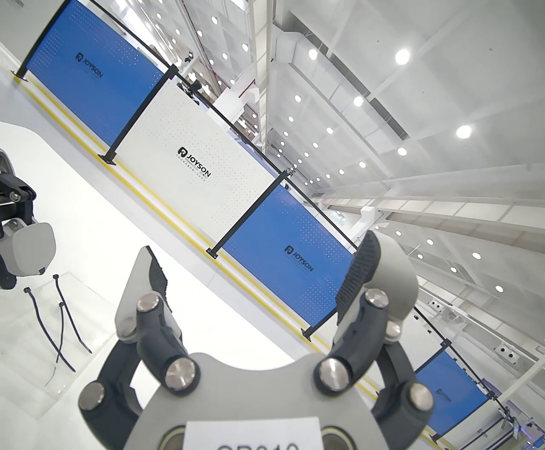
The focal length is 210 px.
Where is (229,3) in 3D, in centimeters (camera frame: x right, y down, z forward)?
(-67.7, -473.0, 399.4)

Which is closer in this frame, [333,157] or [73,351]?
[73,351]

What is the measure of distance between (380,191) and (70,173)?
7654 mm

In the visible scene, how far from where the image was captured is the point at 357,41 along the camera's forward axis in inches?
148.83

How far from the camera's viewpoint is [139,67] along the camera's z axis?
4.984 ft

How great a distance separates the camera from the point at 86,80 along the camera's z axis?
5.136ft

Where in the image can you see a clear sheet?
[30,374]

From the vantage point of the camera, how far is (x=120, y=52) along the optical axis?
4.919 ft

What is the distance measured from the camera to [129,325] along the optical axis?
0.264ft

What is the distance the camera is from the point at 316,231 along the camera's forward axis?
2100 mm

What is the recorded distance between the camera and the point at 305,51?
15.403 feet

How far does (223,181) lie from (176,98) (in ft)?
2.311

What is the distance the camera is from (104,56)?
4.950 ft

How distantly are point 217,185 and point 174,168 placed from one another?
14.35 inches

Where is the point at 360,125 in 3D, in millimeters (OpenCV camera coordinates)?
(2555, -2630, 5183)

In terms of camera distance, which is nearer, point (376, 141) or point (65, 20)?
point (65, 20)

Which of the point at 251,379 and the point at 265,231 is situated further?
the point at 265,231

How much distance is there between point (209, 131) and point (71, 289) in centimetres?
154.5
